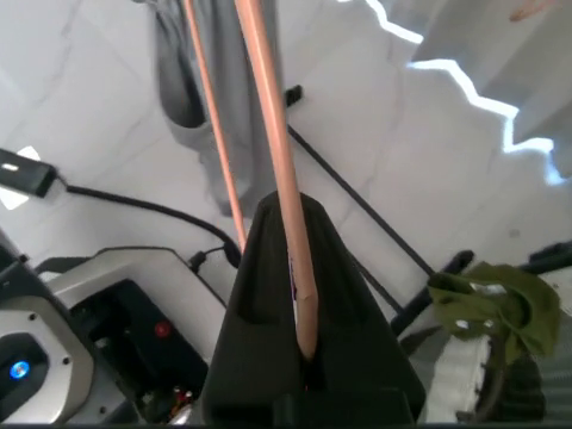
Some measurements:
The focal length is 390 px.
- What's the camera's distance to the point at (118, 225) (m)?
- Maybe 1.05m.
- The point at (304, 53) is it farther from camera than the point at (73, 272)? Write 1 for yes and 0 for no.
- 1
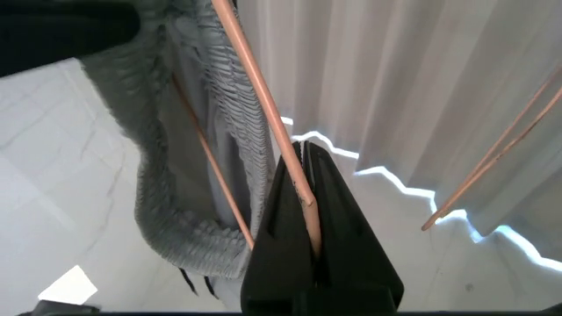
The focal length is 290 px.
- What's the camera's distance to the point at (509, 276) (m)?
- Maybe 1.08m.
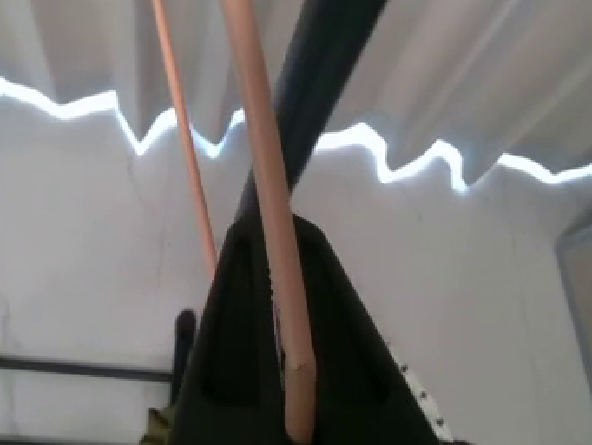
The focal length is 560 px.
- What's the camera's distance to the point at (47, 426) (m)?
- Maybe 0.95m.
